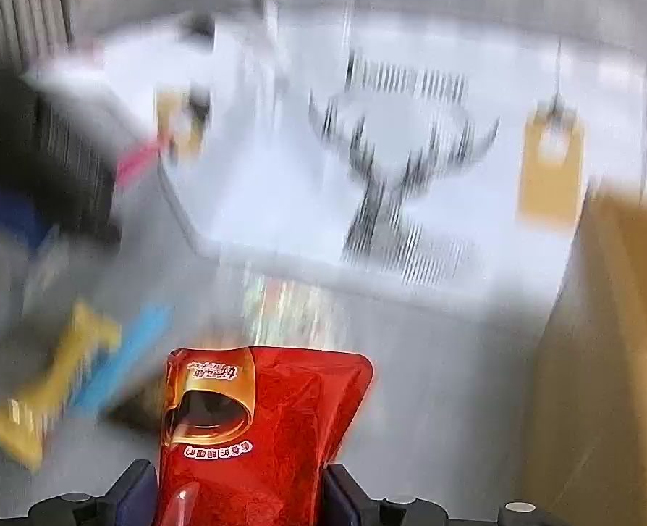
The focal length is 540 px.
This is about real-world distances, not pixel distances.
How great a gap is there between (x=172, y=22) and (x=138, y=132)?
0.30 meters

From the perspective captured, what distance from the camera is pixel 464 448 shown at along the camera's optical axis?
0.960 ft

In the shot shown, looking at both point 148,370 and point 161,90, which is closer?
point 148,370

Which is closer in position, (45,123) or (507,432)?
(45,123)

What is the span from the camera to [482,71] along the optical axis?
0.51 meters

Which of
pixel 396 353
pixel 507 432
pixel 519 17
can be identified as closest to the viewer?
pixel 507 432

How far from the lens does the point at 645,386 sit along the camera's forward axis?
0.537 ft

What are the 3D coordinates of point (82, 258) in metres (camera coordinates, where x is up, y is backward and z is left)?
(0.006, -0.324, 0.153)

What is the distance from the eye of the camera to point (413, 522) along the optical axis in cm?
8.3

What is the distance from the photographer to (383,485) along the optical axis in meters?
0.27

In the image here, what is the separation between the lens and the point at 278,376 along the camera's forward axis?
0.13 meters

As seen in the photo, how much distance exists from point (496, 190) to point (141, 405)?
1.189 feet

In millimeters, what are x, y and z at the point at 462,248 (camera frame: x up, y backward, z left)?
(14, -461, -120)

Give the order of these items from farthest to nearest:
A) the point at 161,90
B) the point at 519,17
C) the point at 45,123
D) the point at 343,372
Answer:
the point at 519,17, the point at 161,90, the point at 343,372, the point at 45,123

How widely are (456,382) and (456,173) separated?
0.23m

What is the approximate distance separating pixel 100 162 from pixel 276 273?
0.29m

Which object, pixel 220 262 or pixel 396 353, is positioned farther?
pixel 220 262

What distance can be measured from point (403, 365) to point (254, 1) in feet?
1.41

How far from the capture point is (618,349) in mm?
198

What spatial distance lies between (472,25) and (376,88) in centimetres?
12.4

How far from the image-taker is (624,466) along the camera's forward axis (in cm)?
15.5

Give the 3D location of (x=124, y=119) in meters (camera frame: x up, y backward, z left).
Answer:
(0.108, -0.367, 0.140)

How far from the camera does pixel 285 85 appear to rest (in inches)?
21.77
